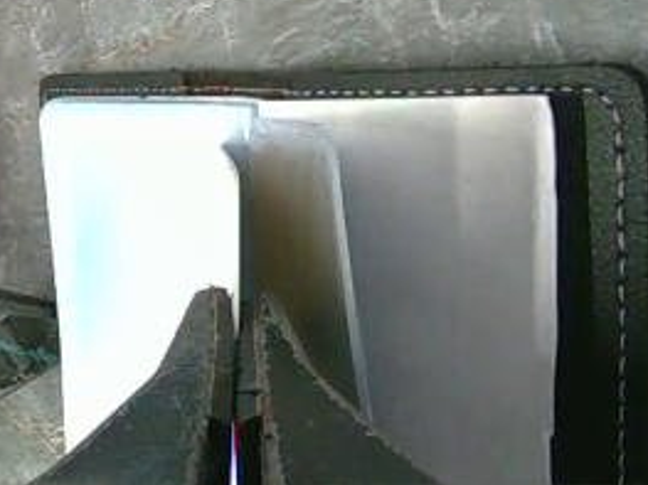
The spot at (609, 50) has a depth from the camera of one hundred twenty-one millimetres.
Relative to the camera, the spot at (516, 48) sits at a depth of one hundred thirty-one millimetres.
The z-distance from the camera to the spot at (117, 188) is one hundred ninety-seven millimetres.
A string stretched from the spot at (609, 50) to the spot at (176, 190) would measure eighty-nine millimetres.
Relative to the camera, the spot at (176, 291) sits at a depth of one hundred eighty-six millimetres.
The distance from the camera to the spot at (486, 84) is one hundred thirty-four millimetres.
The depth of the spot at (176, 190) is one hundred eighty-two millimetres.
